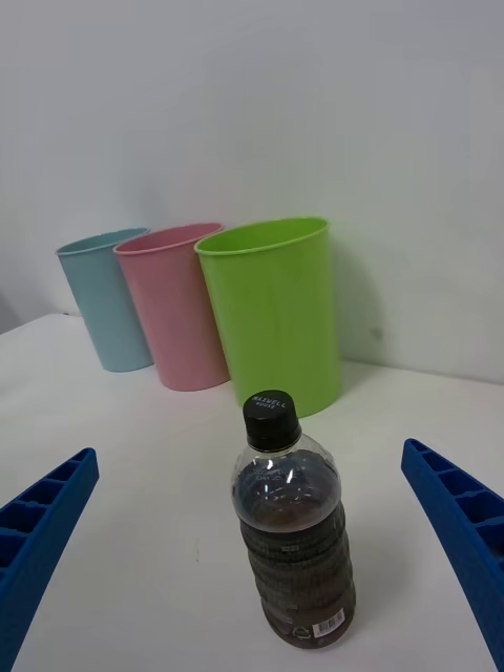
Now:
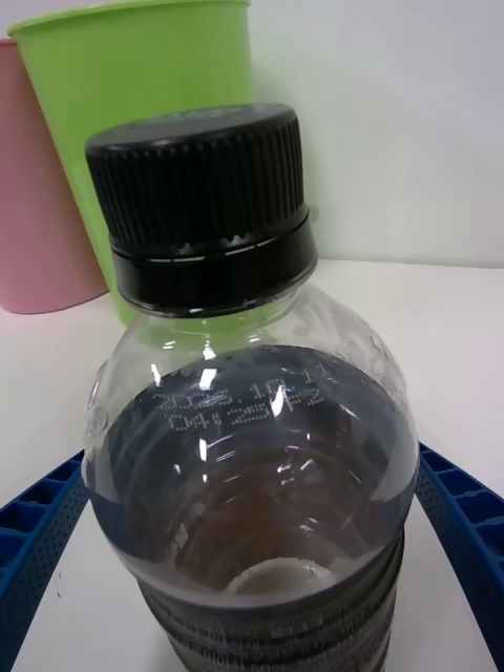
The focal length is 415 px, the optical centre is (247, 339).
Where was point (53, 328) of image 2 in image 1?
[195, 403]
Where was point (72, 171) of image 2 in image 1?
[220, 318]
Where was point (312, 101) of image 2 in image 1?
[376, 265]
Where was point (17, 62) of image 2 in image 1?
[195, 252]
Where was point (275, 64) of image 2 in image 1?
[351, 242]
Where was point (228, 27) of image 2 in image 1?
[313, 249]
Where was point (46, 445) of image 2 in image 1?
[192, 480]
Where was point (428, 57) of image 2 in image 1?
[453, 246]
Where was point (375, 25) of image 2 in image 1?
[416, 227]
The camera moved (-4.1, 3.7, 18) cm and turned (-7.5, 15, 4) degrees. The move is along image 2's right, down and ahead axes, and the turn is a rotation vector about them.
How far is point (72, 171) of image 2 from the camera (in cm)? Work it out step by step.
Same point in image 1: (220, 318)
Lens distortion: small
Without the rotation = (220, 318) rotated by (7.5, -15, -4) degrees = (101, 266)
Shift in y = 266 - 171 = 95 px
Pixels from centre = 266 - 339 = -73 px
Depth = (focal length * move down - pixels from centre * move ahead) / shift = (415 * 3.7 - (-73) * 18) / 95 = (1535.5 - (-1314)) / 95 = 2849.5 / 95 = 30.0 cm
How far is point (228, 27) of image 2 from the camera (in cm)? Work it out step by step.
Same point in image 1: (313, 249)
Lens distortion: too large to triangulate
Depth: about 25.1 cm
